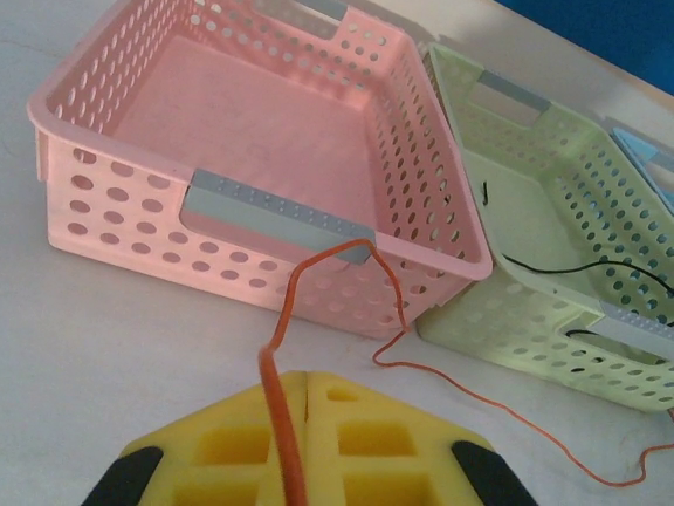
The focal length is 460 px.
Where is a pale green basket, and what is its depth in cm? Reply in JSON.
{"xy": [569, 200], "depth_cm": 46.5}
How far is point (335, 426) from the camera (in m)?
0.069
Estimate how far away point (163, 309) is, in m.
0.226
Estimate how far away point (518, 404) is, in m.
0.277
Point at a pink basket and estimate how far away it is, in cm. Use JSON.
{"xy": [238, 124], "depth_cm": 35.4}
